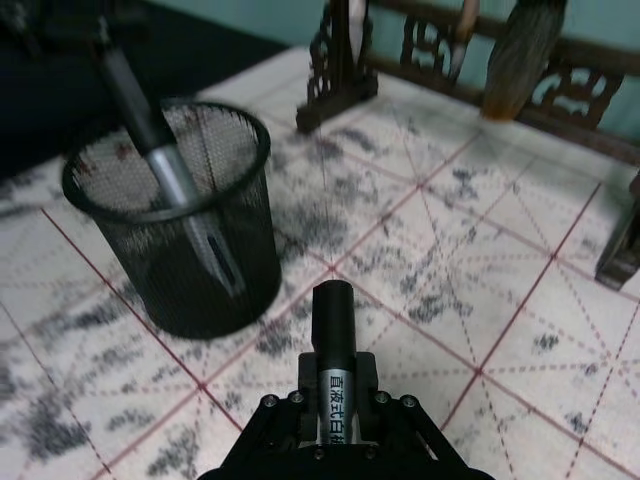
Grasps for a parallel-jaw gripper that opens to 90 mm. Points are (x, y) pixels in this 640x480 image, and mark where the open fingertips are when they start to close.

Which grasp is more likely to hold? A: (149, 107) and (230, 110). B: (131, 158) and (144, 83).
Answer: B

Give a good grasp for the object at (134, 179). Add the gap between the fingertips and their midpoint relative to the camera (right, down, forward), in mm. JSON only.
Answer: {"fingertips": [[109, 105], [273, 112]], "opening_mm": 86, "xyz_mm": [-64, -66, 196]}

